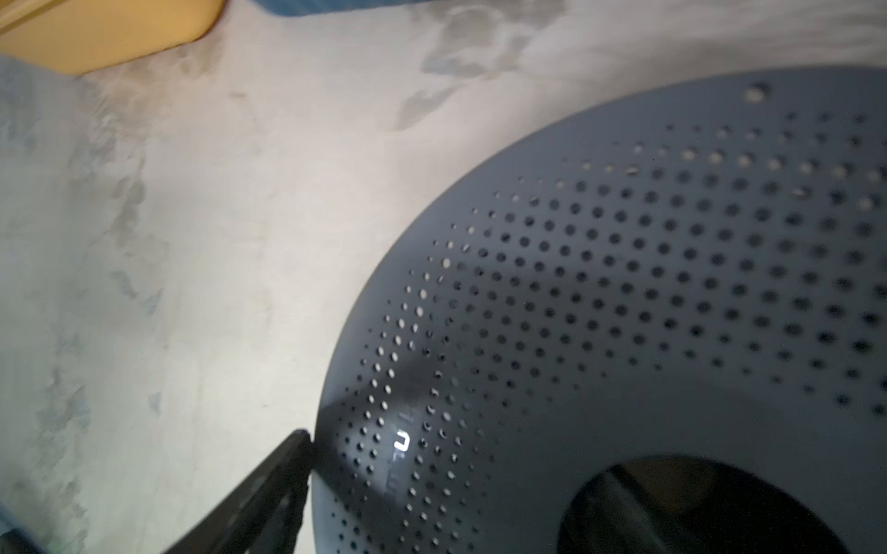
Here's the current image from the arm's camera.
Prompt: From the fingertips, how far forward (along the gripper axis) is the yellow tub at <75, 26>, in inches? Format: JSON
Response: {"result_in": 7.1}

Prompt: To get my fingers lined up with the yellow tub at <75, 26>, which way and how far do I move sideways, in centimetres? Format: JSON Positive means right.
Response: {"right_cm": -22.4}

